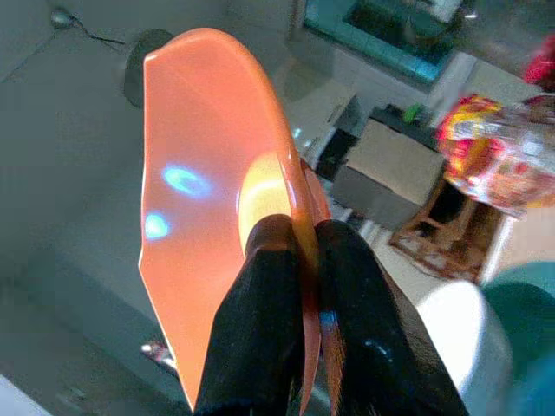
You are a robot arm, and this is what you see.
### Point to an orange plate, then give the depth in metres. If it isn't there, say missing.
<221, 217>, 0.203 m

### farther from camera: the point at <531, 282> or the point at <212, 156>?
the point at <531, 282>

